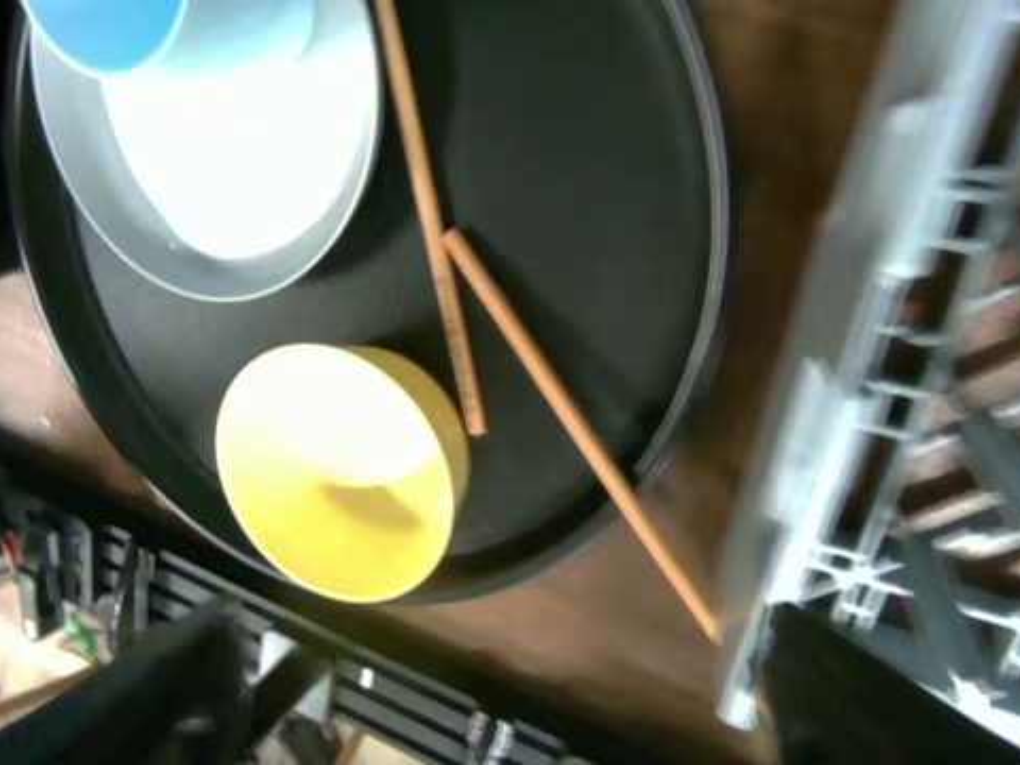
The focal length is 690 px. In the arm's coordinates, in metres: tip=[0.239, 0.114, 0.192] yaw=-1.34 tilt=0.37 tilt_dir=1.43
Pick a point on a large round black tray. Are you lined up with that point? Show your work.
Large round black tray: at (564, 86)
Going straight down, the gripper lands at: (674, 329)
Gap right in the image ≈ -0.048 m
Gap up in the image ≈ 0.092 m
Image right, in the arm's axes = (cos(yaw), sin(yaw)) = (cos(-1.34), sin(-1.34)) = (0.229, -0.973)
Image up, in the arm's axes = (-sin(yaw), cos(yaw)) = (0.973, 0.229)
Move = gap right · image right + gap up · image up = -0.048 · (0.229, -0.973) + 0.092 · (0.973, 0.229) = (0.079, 0.068) m
New position = tip + move = (0.239, 0.114) + (0.079, 0.068) = (0.318, 0.182) m
Length of the move = √(0.079² + 0.068²) = 0.104 m
Lined up (within 0.02 m)? 0.104 ≥ 0.02, so no
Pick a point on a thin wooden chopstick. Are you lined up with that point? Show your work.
Thin wooden chopstick: at (460, 251)
Going straight down, the gripper lands at: (674, 329)
Gap right in the image ≈ -0.090 m
Gap up in the image ≈ 0.027 m
Image right, in the arm's axes = (cos(yaw), sin(yaw)) = (cos(-1.34), sin(-1.34)) = (0.229, -0.973)
Image up, in the arm's axes = (-sin(yaw), cos(yaw)) = (0.973, 0.229)
Move = gap right · image right + gap up · image up = -0.090 · (0.229, -0.973) + 0.027 · (0.973, 0.229) = (0.006, 0.094) m
New position = tip + move = (0.239, 0.114) + (0.006, 0.094) = (0.245, 0.208) m
Length of the move = √(0.006² + 0.094²) = 0.094 m
Lined up (within 0.02 m)? 0.094 ≥ 0.02, so no
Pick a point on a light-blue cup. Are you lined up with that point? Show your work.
Light-blue cup: at (111, 35)
Going straight down, the gripper lands at: (674, 329)
Gap right in the image ≈ -0.184 m
Gap up in the image ≈ 0.105 m
Image right, in the arm's axes = (cos(yaw), sin(yaw)) = (cos(-1.34), sin(-1.34)) = (0.229, -0.973)
Image up, in the arm's axes = (-sin(yaw), cos(yaw)) = (0.973, 0.229)
Move = gap right · image right + gap up · image up = -0.184 · (0.229, -0.973) + 0.105 · (0.973, 0.229) = (0.060, 0.203) m
New position = tip + move = (0.239, 0.114) + (0.060, 0.203) = (0.299, 0.317) m
Length of the move = √(0.060² + 0.203²) = 0.212 m
Lined up (within 0.02 m)? 0.212 ≥ 0.02, so no
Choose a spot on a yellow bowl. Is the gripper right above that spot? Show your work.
Yellow bowl: at (343, 443)
Going straight down, the gripper lands at: (674, 329)
Gap right in the image ≈ -0.159 m
Gap up in the image ≈ -0.072 m
Image right, in the arm's axes = (cos(yaw), sin(yaw)) = (cos(-1.34), sin(-1.34)) = (0.229, -0.973)
Image up, in the arm's axes = (-sin(yaw), cos(yaw)) = (0.973, 0.229)
Move = gap right · image right + gap up · image up = -0.159 · (0.229, -0.973) + (-0.072) · (0.973, 0.229) = (-0.106, 0.138) m
New position = tip + move = (0.239, 0.114) + (-0.106, 0.138) = (0.133, 0.252) m
Length of the move = √((-0.106)² + 0.138²) = 0.174 m
Lined up (within 0.02 m)? 0.174 ≥ 0.02, so no
